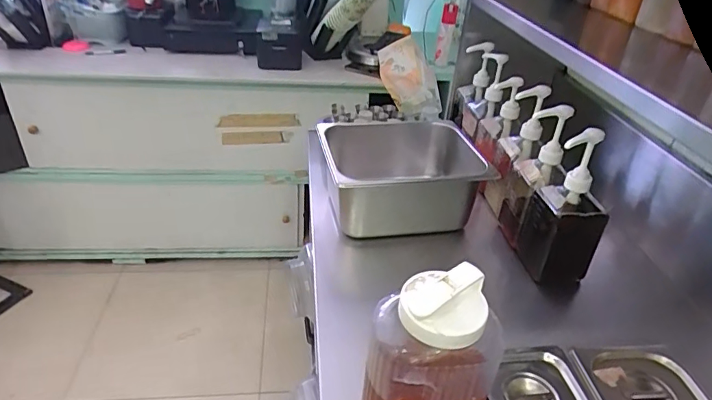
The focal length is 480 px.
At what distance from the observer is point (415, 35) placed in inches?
75.37

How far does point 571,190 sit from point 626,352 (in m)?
0.272

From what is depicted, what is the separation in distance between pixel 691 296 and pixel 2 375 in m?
2.048

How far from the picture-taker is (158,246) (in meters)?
2.001

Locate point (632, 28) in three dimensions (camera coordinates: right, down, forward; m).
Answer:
(0.537, -0.334, 0.928)

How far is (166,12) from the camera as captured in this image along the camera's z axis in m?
1.694

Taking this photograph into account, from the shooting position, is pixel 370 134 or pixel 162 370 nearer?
pixel 370 134

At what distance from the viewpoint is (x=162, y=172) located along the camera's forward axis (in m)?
1.785

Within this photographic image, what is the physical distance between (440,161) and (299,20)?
3.159 feet

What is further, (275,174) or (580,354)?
(275,174)

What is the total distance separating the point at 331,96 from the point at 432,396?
51.47 inches

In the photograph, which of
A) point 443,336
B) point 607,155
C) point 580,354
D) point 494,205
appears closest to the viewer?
point 443,336

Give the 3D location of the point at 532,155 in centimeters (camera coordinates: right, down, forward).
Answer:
(35.7, -9.0, 96.7)

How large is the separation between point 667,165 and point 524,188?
0.422 m

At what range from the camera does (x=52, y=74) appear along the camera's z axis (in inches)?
61.58

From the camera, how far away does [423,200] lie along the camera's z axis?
2.989 ft

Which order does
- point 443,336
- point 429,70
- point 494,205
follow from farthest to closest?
point 429,70
point 494,205
point 443,336

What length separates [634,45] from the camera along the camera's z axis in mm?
915

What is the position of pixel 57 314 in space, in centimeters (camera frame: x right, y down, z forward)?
(-112.0, 42.7, 178.8)

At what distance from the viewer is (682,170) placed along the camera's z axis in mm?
1054

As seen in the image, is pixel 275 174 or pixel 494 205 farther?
pixel 275 174

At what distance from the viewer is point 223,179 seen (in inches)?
72.46

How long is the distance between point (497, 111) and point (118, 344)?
1502 mm
